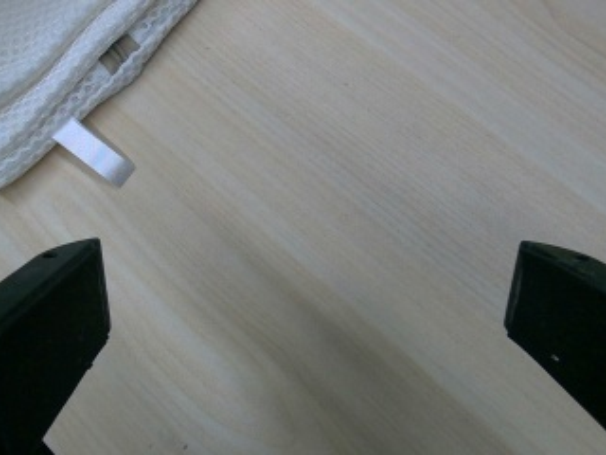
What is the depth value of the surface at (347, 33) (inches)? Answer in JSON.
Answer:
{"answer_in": 6.4}
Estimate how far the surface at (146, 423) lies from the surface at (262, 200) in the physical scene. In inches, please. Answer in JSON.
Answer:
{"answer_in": 3.5}
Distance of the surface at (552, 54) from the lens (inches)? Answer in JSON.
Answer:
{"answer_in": 6.2}
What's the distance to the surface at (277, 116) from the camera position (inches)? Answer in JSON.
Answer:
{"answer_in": 6.2}
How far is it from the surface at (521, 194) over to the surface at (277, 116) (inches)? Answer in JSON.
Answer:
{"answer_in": 3.6}
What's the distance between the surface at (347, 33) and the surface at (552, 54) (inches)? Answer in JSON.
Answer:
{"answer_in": 3.0}
